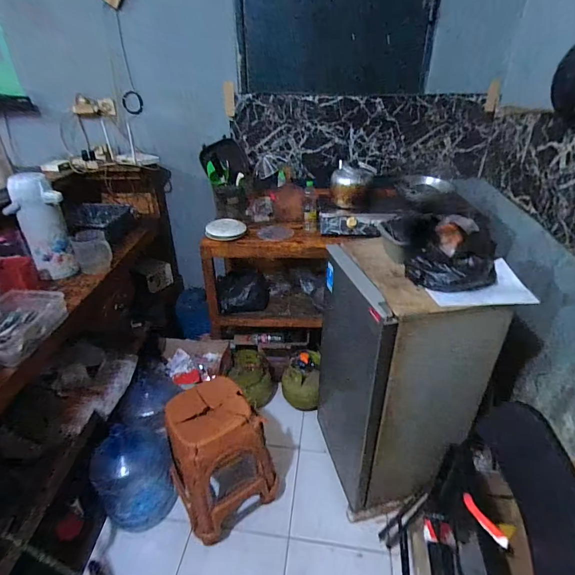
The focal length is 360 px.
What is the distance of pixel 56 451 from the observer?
46.80 inches

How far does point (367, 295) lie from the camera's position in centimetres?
103.2

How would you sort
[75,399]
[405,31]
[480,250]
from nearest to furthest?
[480,250]
[75,399]
[405,31]

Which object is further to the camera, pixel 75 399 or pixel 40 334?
pixel 75 399

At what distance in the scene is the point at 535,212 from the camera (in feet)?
4.854

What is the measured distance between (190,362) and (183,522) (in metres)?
0.732

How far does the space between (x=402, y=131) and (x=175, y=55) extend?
120.3 cm

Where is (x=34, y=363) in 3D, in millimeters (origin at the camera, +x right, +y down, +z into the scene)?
(-758, 228, 1066)

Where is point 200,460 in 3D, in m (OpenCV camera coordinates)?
(-0.295, 0.589, 1.209)

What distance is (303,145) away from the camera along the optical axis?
74.52 inches

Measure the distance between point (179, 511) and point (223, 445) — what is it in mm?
545

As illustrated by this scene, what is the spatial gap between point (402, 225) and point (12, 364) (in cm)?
123.8

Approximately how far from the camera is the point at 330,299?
140.2 centimetres

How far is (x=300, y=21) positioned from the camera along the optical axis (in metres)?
1.607

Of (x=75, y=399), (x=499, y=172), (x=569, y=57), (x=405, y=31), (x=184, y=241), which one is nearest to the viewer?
(x=569, y=57)

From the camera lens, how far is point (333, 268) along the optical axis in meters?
1.316

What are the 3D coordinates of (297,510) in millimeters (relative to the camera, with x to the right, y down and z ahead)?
(42, 964, 1537)

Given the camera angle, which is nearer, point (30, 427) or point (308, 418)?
point (30, 427)

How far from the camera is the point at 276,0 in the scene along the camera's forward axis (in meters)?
1.543

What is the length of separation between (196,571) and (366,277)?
124.9cm

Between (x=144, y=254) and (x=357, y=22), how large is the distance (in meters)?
1.475

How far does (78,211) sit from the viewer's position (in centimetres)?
151.7

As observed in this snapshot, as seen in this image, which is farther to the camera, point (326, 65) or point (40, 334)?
point (326, 65)
